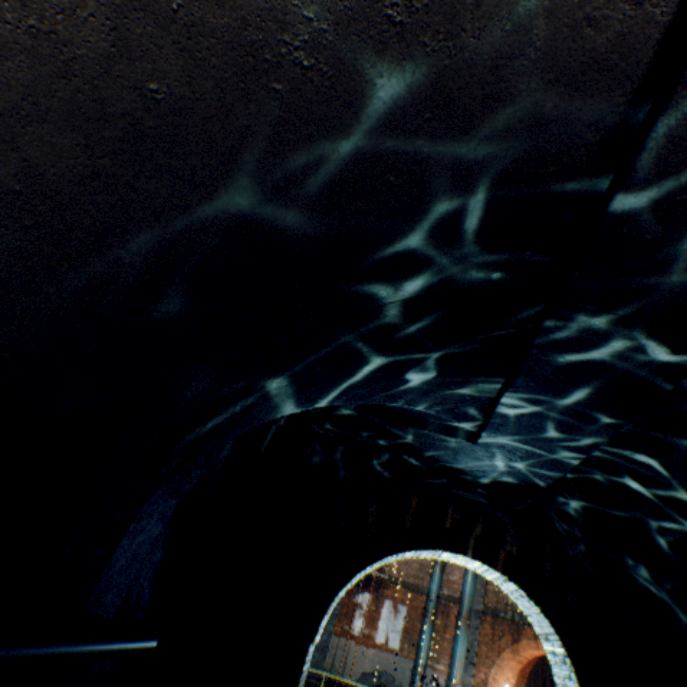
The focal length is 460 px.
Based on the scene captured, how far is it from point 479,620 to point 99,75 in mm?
20748

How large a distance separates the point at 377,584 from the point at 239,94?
20.8 metres

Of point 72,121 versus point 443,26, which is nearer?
point 72,121

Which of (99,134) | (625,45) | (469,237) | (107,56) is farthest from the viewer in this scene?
(469,237)

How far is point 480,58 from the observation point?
1.48 m

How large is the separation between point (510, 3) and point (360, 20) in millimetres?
444

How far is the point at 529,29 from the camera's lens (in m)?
1.44

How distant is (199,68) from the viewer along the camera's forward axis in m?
1.20

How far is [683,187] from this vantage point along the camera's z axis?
1719 mm

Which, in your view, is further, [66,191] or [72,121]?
[66,191]

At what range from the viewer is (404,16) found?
1331mm

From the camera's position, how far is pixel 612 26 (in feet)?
4.74

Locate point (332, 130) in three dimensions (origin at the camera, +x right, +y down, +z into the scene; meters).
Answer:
(-0.04, -0.70, 1.53)

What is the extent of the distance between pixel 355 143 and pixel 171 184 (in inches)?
25.0

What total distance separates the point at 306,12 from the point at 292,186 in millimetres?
514

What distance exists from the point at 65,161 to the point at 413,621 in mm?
20995

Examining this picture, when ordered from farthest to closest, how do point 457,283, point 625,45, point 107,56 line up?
point 457,283
point 625,45
point 107,56

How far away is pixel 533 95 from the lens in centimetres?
161

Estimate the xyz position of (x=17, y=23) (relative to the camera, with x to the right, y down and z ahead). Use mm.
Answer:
(-663, -647, 935)

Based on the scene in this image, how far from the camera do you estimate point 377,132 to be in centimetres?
160

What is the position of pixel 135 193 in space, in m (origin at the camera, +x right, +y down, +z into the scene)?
(-0.60, -0.43, 1.33)

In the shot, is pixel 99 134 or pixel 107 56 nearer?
pixel 107 56

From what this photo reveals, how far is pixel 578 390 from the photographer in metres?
2.97
